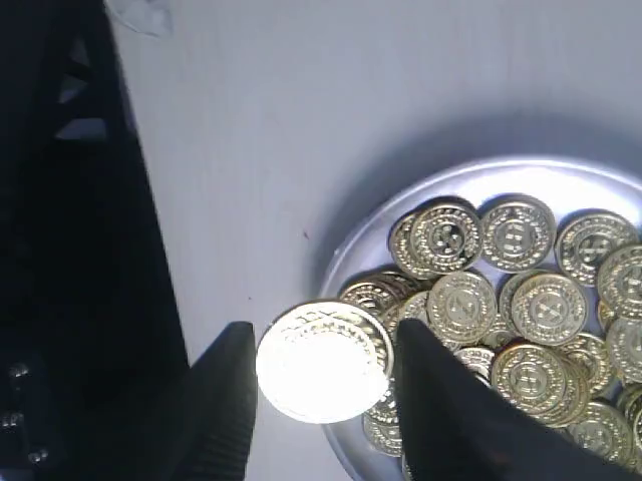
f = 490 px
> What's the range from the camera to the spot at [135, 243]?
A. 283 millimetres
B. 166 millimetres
A
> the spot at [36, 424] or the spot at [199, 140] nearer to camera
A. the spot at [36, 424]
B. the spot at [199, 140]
B
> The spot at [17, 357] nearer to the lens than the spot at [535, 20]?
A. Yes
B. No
B
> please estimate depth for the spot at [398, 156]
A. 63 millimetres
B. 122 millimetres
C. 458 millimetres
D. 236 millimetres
D
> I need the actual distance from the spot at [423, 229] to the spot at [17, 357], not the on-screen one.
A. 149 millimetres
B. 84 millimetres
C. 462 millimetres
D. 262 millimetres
D
